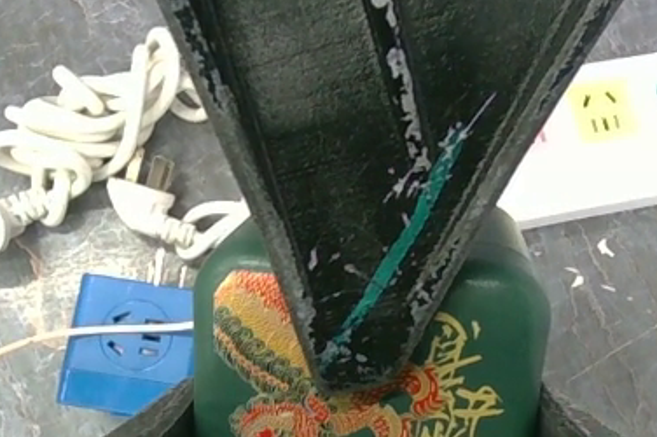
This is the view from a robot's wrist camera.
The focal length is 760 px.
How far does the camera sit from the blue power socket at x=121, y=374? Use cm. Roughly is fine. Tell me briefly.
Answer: Looks like 33 centimetres.
